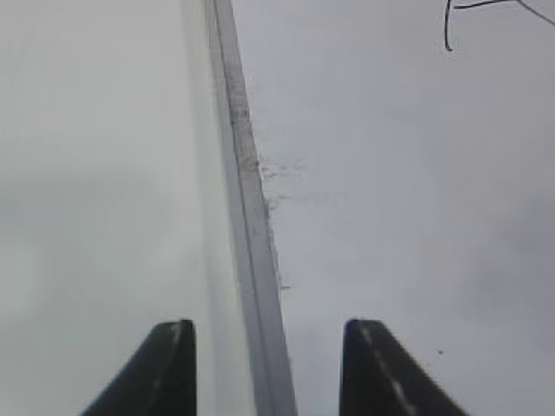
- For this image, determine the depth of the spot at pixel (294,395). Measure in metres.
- ~0.317 metres
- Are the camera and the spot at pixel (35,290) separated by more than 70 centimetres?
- no
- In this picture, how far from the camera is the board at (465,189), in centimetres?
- ~38.4 centimetres
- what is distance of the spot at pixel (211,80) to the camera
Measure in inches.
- ~17.6 inches
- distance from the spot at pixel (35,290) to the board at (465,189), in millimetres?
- ~221 millimetres
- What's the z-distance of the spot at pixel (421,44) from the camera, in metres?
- ~0.454 metres
